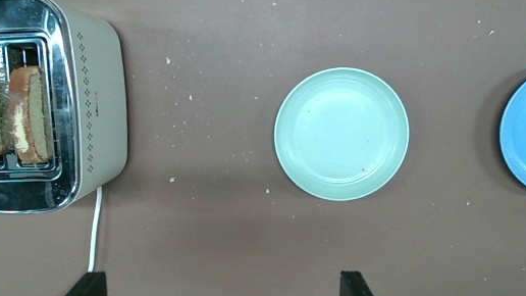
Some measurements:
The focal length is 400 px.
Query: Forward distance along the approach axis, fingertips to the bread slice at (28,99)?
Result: Approximately 9.4 inches
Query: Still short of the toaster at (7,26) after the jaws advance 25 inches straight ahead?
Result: No
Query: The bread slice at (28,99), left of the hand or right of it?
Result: Left
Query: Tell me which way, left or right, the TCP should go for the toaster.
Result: Left
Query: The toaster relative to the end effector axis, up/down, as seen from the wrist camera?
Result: 6.0 inches up
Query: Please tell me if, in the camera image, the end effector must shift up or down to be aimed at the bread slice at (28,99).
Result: Up
